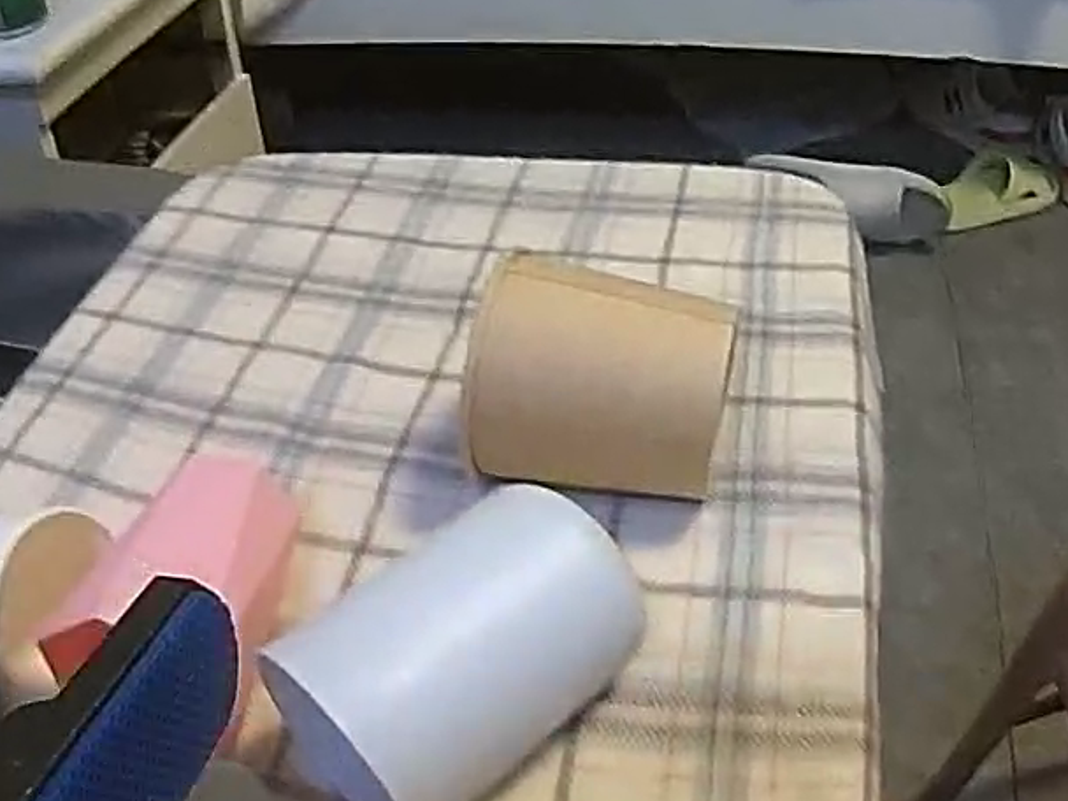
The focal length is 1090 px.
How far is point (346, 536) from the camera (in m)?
0.386
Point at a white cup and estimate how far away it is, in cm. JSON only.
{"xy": [443, 664], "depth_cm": 27.1}
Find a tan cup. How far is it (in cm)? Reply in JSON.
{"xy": [599, 378], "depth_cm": 36.5}
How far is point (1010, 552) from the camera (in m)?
1.027
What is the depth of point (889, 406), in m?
1.203
